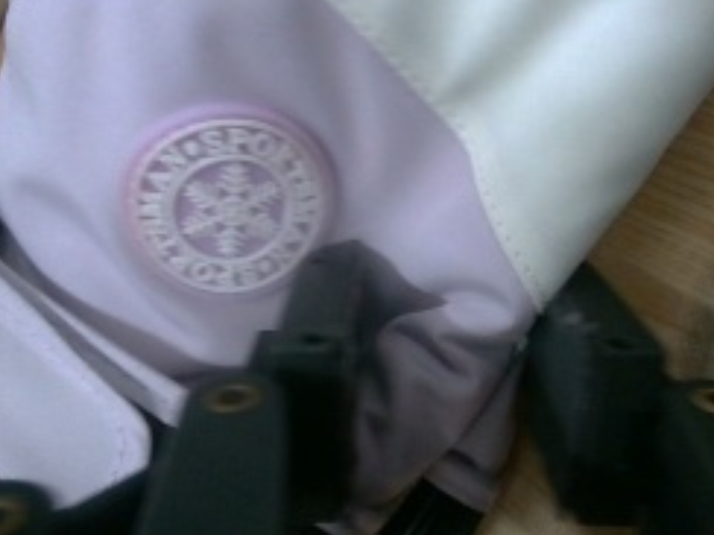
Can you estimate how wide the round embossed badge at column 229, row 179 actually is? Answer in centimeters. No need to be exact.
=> 3 cm.
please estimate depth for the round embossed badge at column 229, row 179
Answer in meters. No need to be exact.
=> 0.09 m.
